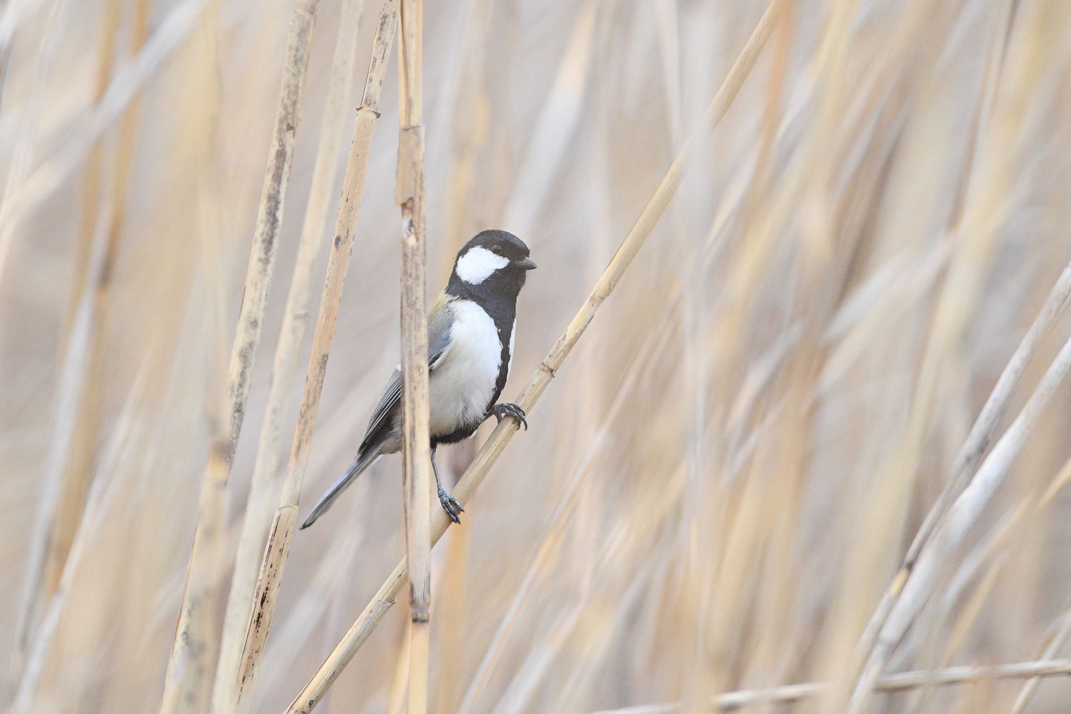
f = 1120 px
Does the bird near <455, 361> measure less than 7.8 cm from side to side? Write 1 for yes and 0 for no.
1
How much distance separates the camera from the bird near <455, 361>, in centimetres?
Around 40.3 cm
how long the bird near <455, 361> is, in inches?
Around 5.1 in
